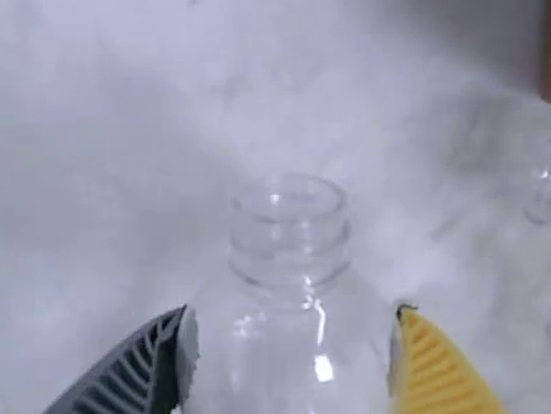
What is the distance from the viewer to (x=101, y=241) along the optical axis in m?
0.144

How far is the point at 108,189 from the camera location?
0.457 ft

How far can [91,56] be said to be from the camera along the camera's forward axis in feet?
0.420

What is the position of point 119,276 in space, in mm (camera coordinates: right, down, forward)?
(-41, 18, 148)

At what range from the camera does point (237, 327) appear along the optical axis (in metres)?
0.141

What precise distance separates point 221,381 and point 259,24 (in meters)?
0.086

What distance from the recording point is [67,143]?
13.5 cm

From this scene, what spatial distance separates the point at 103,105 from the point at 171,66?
0.019 metres

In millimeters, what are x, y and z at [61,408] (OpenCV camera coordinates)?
(-34, 32, 90)

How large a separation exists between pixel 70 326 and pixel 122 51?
7.5 cm

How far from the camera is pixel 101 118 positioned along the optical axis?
13.3 centimetres

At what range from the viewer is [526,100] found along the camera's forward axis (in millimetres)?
136

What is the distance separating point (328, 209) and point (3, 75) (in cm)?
8.2

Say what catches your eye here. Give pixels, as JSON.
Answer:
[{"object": "clear bottle", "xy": [290, 237]}]

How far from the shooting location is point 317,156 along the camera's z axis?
13.9 centimetres
